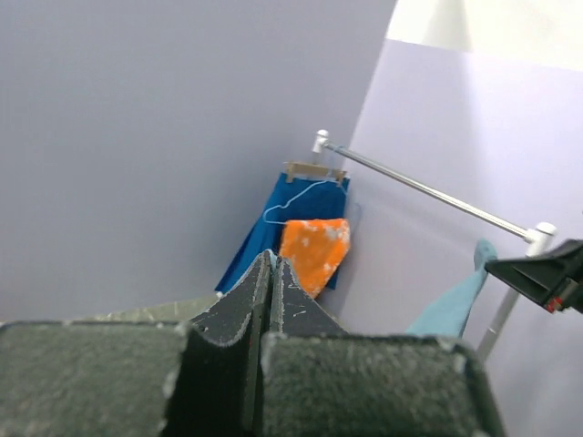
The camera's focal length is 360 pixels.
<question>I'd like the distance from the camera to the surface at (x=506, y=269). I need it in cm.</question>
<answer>48.8</answer>
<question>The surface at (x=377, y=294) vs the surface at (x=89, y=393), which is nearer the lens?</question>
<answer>surface at (x=89, y=393)</answer>
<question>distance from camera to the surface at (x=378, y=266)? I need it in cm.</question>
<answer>110.9</answer>
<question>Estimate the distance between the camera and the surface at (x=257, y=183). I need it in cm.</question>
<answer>103.7</answer>
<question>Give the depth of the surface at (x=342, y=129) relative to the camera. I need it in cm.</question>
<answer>114.0</answer>
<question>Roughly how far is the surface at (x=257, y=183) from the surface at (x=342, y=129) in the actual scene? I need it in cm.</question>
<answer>33.5</answer>
